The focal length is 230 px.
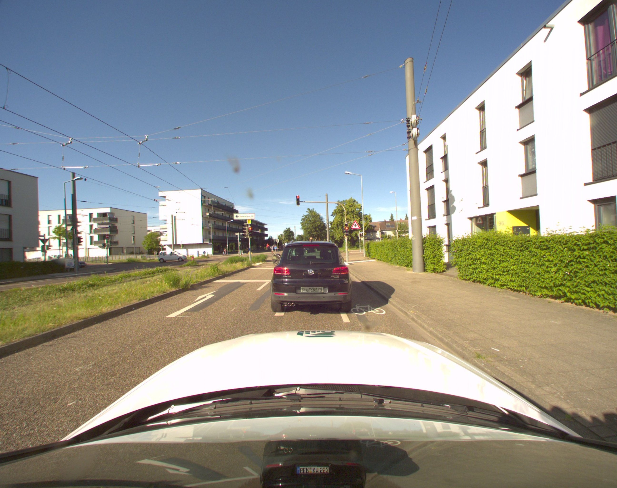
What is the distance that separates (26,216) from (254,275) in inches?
988

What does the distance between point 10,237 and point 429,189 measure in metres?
35.4

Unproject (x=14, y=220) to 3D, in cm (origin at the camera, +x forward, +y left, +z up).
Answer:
(2030, 2623, 194)

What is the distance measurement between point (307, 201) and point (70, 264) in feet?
75.6

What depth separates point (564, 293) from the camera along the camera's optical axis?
4.89m

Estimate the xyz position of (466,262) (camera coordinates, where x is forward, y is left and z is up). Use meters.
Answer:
(7.85, -5.24, -0.66)

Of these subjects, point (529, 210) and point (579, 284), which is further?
point (529, 210)

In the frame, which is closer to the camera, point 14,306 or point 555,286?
point 555,286

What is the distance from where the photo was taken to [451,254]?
873 centimetres

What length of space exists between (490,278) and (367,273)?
16.6 ft

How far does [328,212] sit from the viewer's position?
51802 millimetres

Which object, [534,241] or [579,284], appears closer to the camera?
[579,284]

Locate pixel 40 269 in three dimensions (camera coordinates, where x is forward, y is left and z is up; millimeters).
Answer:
(19029, 22450, -2158)

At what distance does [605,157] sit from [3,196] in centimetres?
3758

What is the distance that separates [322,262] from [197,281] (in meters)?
6.73

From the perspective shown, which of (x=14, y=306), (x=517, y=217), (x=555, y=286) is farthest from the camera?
(x=517, y=217)

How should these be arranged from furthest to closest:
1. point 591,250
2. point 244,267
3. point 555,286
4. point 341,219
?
point 341,219, point 244,267, point 555,286, point 591,250

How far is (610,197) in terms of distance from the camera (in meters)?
6.87

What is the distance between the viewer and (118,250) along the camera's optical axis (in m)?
61.4

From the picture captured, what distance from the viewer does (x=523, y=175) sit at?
374 inches

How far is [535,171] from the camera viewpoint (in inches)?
352

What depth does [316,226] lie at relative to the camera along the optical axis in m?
66.3

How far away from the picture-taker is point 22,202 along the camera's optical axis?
20.9 m
